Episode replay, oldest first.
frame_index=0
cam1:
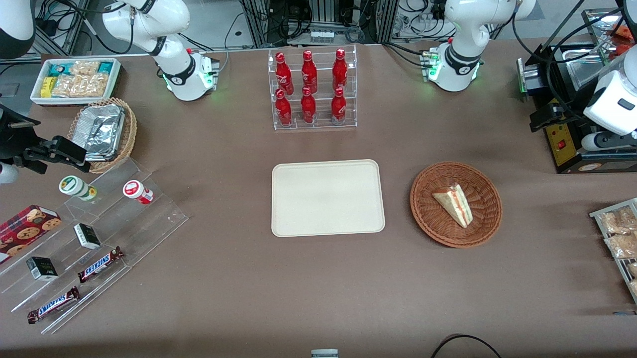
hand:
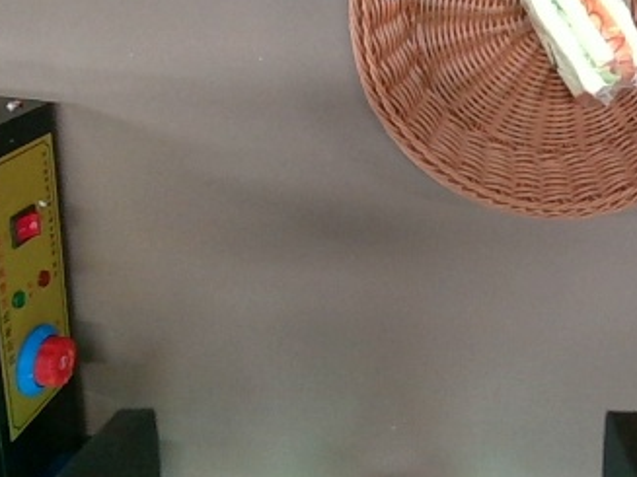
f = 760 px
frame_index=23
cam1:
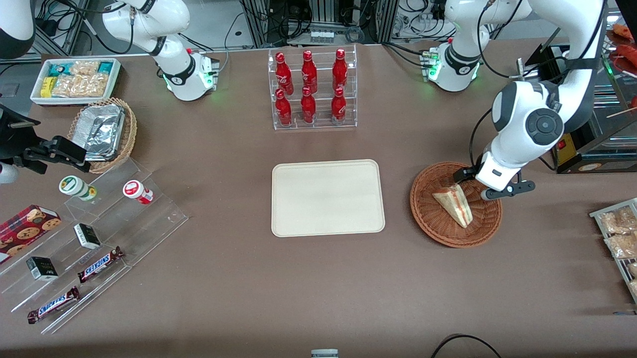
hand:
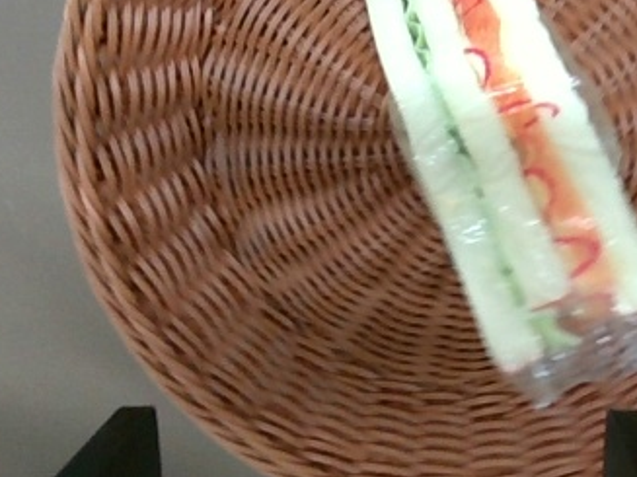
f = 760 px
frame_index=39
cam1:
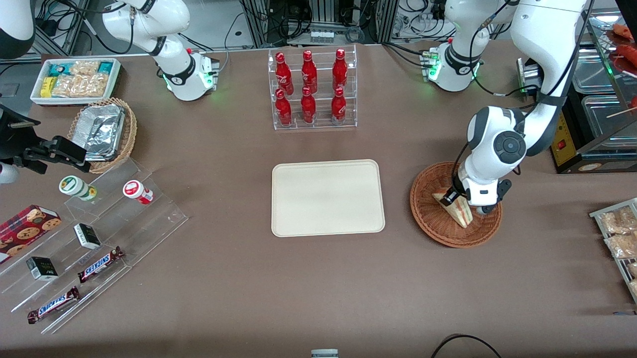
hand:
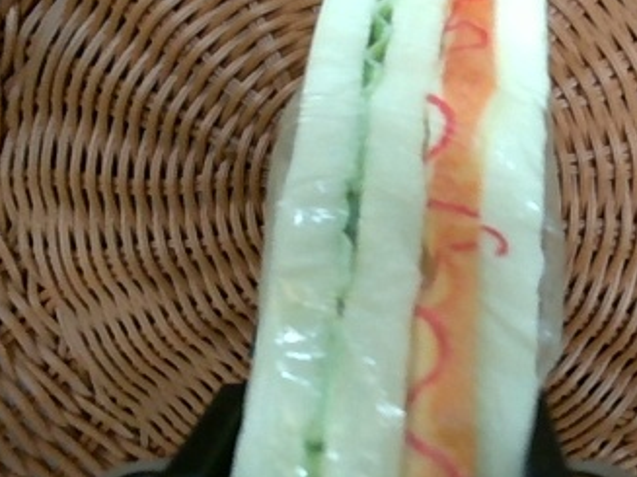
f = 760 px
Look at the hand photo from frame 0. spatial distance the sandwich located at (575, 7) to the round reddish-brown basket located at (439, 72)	14 cm
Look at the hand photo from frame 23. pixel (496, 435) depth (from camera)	31 cm
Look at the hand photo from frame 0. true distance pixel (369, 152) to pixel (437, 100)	8 cm
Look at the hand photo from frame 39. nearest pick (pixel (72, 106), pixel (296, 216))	pixel (296, 216)
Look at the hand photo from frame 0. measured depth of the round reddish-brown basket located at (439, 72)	56 cm
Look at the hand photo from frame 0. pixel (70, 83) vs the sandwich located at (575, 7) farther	pixel (70, 83)
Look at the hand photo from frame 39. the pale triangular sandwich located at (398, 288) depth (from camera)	14 cm
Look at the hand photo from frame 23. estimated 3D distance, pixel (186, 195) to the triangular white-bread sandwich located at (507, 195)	15 cm
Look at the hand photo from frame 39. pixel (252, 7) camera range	21 cm
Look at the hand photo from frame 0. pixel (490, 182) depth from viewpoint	55 cm
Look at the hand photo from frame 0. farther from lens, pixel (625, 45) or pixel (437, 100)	pixel (437, 100)
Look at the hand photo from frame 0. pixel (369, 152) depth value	61 cm
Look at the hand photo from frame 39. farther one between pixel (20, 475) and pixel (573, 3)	pixel (20, 475)
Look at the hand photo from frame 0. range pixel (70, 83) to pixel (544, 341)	45 cm
